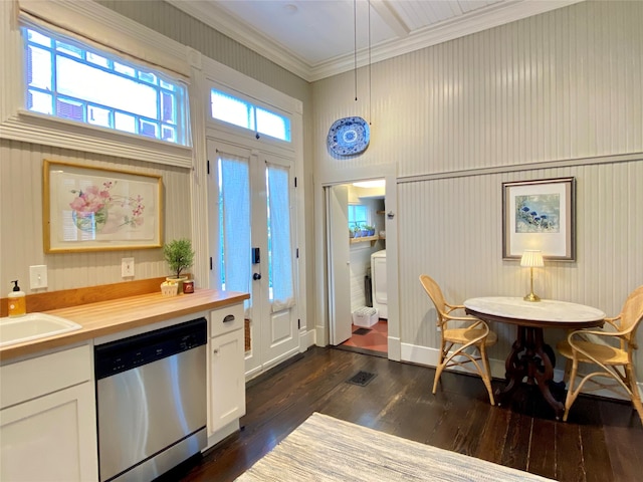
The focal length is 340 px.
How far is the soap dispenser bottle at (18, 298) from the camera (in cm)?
177.4
